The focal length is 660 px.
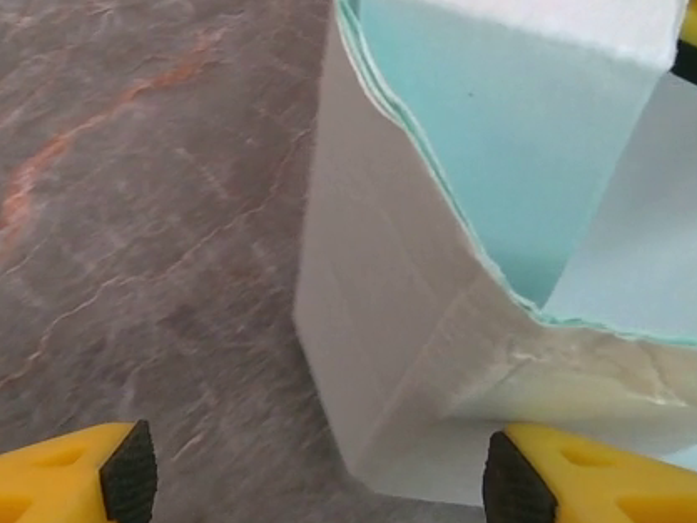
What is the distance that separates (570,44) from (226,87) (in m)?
0.145

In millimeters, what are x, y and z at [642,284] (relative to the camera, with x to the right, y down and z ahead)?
(83, 6, 190)

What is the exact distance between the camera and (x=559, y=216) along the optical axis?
0.297ft

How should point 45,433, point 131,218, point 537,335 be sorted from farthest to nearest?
point 131,218 → point 45,433 → point 537,335

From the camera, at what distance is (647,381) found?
0.262 feet

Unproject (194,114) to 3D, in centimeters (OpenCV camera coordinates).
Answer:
(-4.6, -4.4, 19.4)

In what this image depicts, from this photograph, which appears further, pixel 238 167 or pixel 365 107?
pixel 238 167

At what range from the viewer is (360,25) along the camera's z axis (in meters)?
0.082

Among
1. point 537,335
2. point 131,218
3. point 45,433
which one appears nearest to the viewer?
point 537,335

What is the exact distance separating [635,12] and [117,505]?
0.084 metres

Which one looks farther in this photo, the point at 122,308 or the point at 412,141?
the point at 122,308

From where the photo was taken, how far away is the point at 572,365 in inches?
3.08

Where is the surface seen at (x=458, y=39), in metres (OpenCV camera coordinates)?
(0.013, -0.027, 0.078)

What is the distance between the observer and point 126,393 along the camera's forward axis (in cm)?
15.8

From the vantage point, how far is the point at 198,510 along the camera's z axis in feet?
0.494

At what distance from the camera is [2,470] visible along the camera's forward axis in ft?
0.244

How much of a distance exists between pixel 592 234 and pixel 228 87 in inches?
4.64

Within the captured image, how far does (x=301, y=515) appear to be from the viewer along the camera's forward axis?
0.153m

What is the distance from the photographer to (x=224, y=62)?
0.667ft

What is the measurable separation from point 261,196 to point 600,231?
0.326ft

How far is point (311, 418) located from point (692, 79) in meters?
0.109

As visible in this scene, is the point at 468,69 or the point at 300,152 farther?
the point at 300,152
